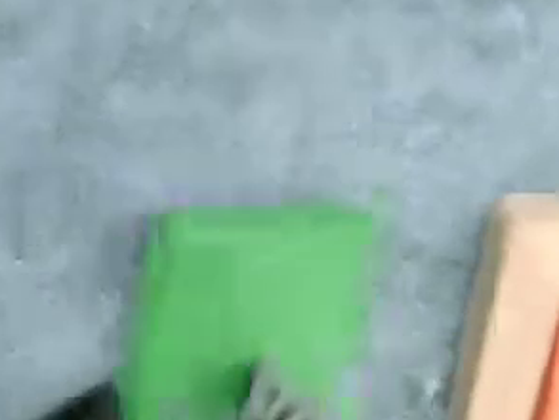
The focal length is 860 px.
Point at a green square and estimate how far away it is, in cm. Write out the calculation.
Pixel: (245, 285)
Opposite edges: (136, 323), (365, 323)
Apparent span = 365 − 136 = 229 px
Physical span ≈ 3.4 cm
Depth = focal length × physical span / apparent span = 860 × 3.4 / 229 = 12.8 cm
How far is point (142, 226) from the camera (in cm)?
12.1
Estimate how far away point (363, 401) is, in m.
0.138
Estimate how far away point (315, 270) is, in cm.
12.1
